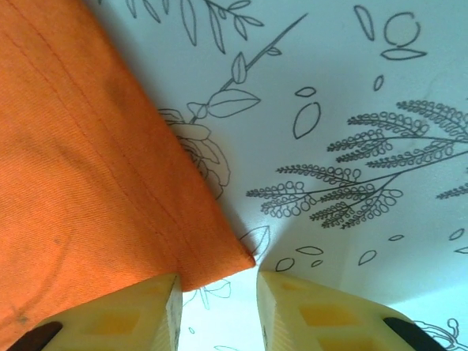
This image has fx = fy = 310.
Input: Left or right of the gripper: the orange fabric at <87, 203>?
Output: From what I can see, left.
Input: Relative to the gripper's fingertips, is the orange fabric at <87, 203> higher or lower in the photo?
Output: In the photo, the orange fabric at <87, 203> appears higher than the gripper's fingertips.
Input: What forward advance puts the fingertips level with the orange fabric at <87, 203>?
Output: That'd be 1.0 cm.
